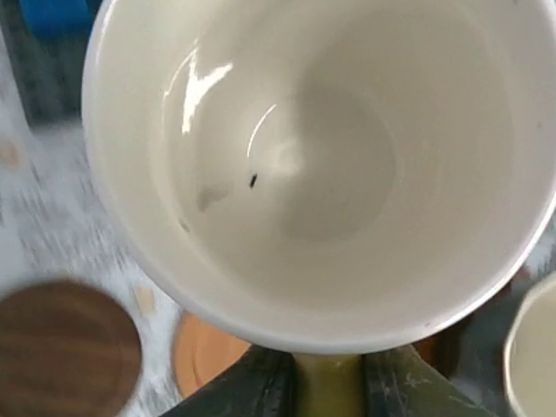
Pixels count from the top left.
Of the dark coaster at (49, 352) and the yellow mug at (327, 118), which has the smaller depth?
The yellow mug

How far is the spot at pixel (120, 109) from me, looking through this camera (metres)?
0.105 m

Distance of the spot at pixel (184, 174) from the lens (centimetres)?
12.2 cm

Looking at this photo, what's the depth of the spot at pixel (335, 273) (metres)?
0.123 m

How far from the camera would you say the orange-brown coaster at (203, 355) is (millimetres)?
336 mm

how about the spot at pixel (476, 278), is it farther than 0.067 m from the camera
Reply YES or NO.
YES

